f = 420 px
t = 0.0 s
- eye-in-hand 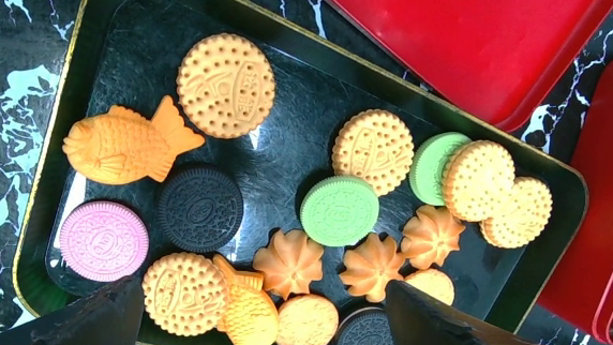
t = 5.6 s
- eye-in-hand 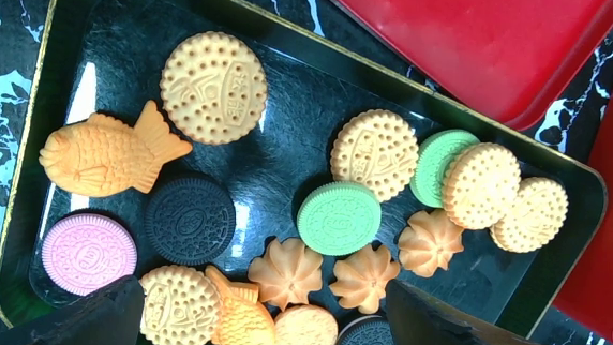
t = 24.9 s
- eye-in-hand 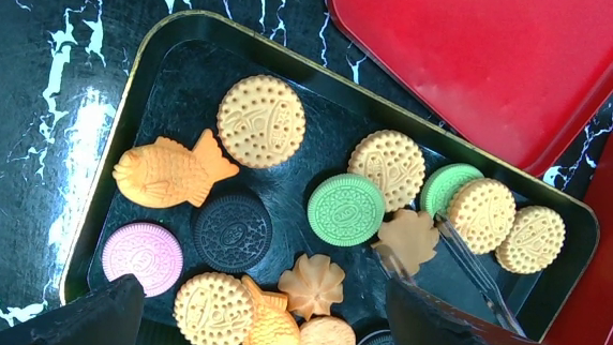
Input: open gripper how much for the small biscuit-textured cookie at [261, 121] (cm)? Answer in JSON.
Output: {"result_cm": 4.8}
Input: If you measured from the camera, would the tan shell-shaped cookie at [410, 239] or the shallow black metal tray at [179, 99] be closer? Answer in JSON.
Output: {"result": "shallow black metal tray"}
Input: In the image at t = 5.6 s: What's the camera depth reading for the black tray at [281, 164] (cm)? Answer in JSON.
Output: {"result_cm": 21.6}
